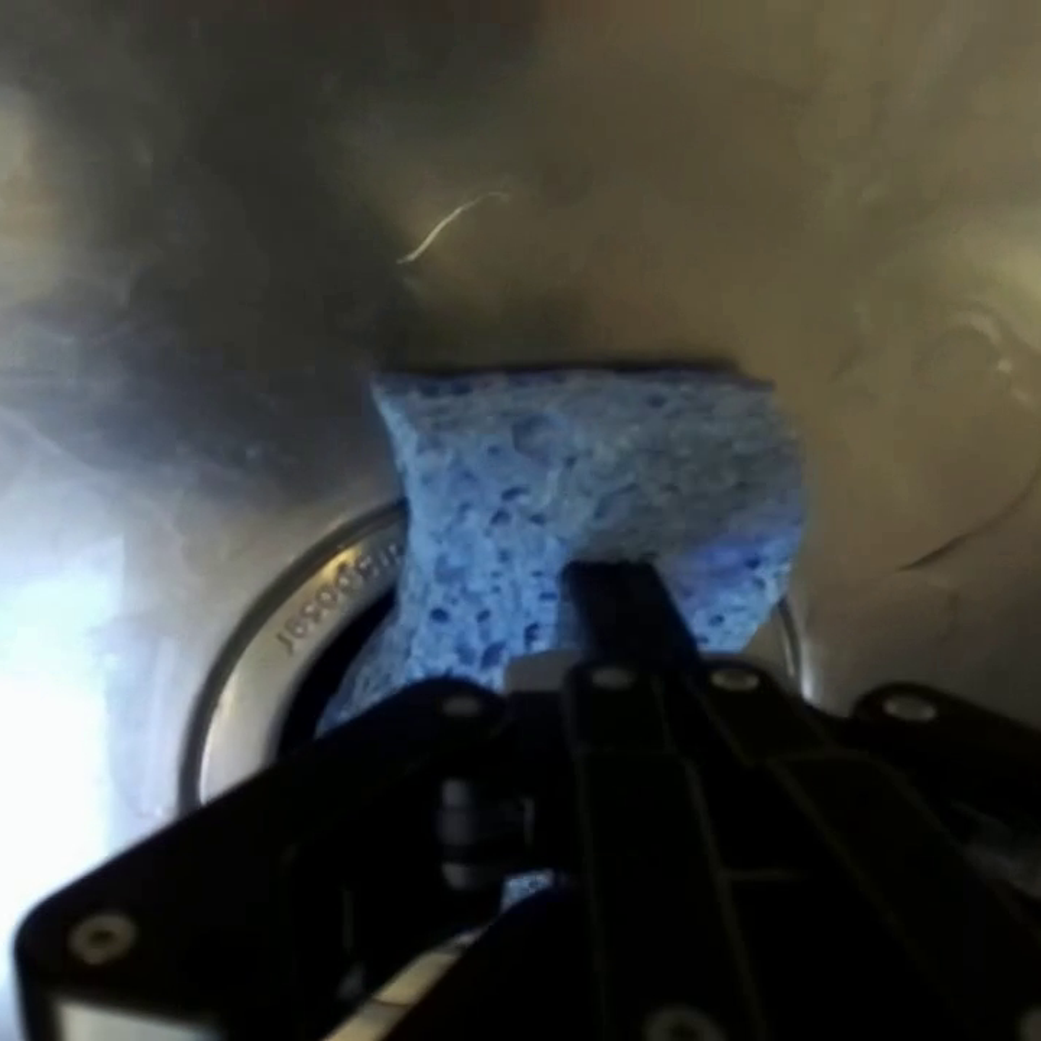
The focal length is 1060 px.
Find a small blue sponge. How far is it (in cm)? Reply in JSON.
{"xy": [584, 464], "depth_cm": 16.2}
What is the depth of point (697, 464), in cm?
16.5
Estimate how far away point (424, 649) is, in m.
0.17
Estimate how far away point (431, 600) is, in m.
0.17
